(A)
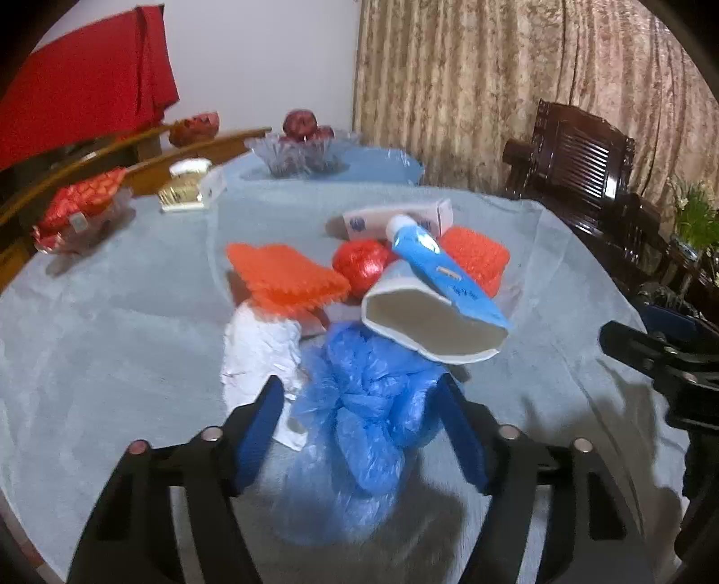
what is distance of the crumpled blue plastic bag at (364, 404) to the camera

Roughly 0.114 meters.

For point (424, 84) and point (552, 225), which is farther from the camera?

Point (424, 84), I'd say.

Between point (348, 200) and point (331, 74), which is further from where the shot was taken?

Probably point (331, 74).

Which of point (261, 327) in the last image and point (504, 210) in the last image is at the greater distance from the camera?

Point (504, 210) in the last image is further away.

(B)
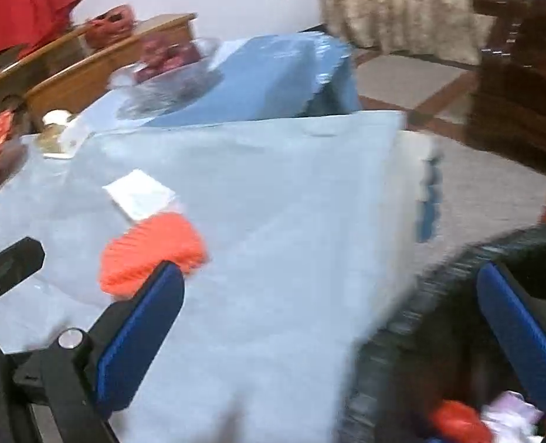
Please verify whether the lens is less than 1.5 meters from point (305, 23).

no

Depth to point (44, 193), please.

Maybe 0.557 meters.

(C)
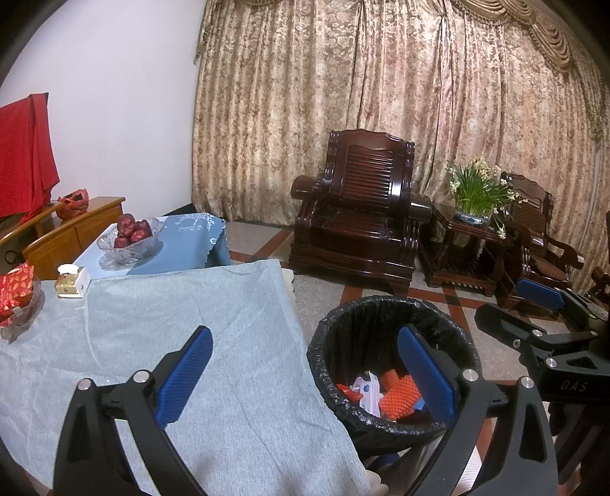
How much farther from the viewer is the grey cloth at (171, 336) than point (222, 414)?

That's about 0.120 meters.

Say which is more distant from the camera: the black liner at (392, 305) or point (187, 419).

The black liner at (392, 305) is further away.

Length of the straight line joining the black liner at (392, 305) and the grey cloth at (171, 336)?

I'd say 0.482 meters.

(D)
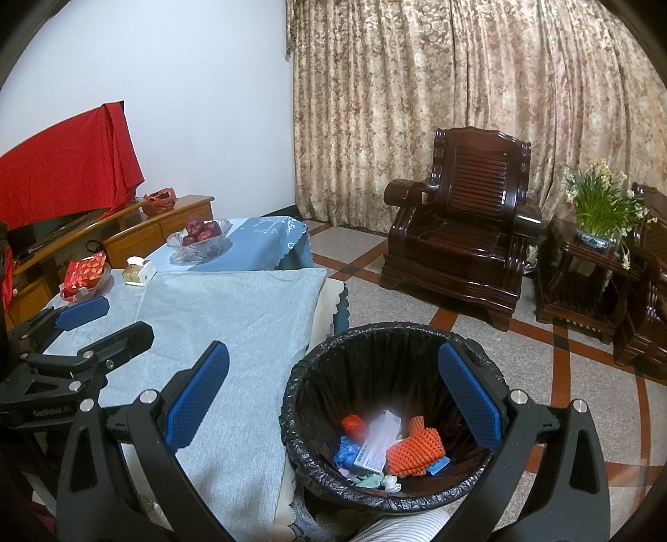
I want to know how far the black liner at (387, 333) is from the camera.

About 0.454 meters.

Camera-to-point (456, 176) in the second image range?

Somewhere near 1.066 meters.

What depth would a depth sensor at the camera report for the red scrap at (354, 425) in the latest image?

It's about 0.453 meters away.

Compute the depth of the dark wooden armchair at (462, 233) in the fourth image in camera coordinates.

The camera is 1.327 meters from the dark wooden armchair at (462, 233) in the fourth image.

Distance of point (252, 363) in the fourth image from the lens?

Approximately 0.425 meters.

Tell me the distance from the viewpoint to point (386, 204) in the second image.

The camera is 0.329 meters from point (386, 204) in the second image.

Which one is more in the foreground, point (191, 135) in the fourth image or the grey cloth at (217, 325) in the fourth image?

The grey cloth at (217, 325) in the fourth image sits closer.

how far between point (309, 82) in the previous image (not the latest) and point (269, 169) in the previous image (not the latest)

Approximately 0.938 meters.

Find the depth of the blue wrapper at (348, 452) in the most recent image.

Looks like 0.425 meters.

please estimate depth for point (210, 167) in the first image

Around 0.399 meters.

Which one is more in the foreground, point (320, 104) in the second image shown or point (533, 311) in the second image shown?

I'd say point (533, 311) in the second image shown.

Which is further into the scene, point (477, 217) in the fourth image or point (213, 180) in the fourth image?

Point (213, 180) in the fourth image is deeper.

